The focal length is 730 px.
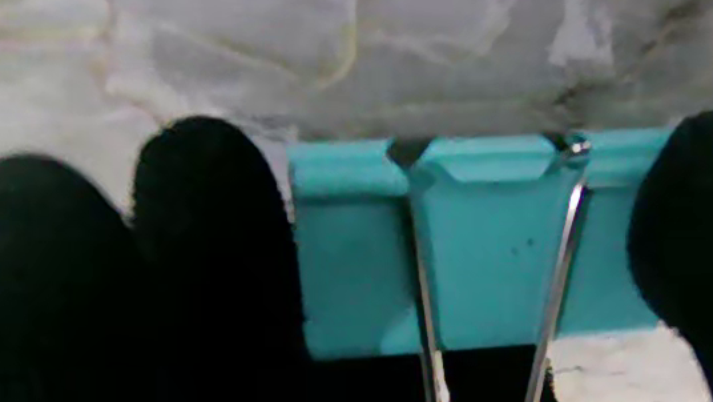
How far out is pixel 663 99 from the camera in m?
0.09

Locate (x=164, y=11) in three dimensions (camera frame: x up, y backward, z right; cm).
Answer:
(1.9, -8.2, -1.9)

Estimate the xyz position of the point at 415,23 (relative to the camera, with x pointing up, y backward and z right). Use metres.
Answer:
(0.019, -0.082, 0.007)

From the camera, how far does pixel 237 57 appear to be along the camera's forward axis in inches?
3.41

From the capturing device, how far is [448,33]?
0.08m

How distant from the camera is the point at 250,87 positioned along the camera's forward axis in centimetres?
9.0

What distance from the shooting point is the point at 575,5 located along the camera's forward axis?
7.8 centimetres

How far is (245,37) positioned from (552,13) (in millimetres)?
33

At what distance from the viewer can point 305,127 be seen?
0.322 ft

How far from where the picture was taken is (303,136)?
0.10 metres

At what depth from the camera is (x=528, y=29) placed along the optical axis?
0.267ft

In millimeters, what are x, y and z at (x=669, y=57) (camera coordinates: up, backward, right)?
(17, -84, 37)

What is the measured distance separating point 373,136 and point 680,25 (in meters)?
0.04

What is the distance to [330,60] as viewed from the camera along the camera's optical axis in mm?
87
